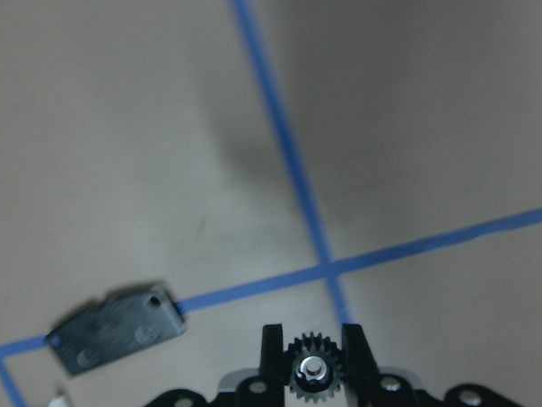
In the actual world, the spot at x=476, y=328 is how far from the spot at x=13, y=159 in cm? Answer in JSON.
Answer: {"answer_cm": 32.3}
In the actual world, the spot at x=365, y=192 is how far from the spot at x=527, y=223 in cm? Answer in JSON.
Answer: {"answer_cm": 10.9}
In the actual world, the spot at x=337, y=271 is how far from the spot at x=323, y=31 in cm? Answer in JSON.
Answer: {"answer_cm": 15.0}
The spot at x=365, y=192 — depth in cm? Answer in JSON.
Answer: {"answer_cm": 26.3}
More than 65 centimeters between the camera and the spot at x=337, y=271? Answer in JSON.
Answer: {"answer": false}
How far off is the spot at x=13, y=159 from whoever took this picture in cm? Answer in JSON.
Answer: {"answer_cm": 25.8}
How far back from the spot at x=294, y=349 is the spot at x=476, y=328 along the optical axis in cm? Answer in JSON.
Answer: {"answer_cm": 13.4}
